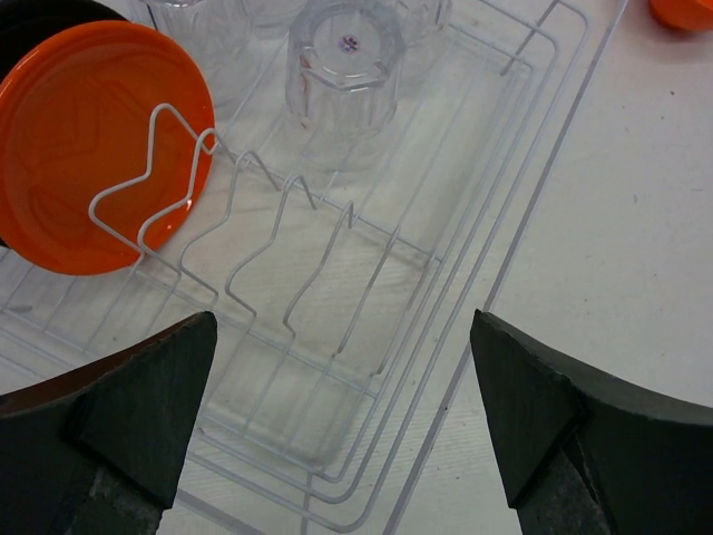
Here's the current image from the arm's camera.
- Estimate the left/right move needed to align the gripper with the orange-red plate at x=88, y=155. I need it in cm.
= 14.9 to the left
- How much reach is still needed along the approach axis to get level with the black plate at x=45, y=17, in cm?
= 15.9
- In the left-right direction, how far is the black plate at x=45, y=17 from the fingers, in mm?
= 151 to the left
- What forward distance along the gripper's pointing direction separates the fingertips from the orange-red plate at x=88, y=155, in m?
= 0.135
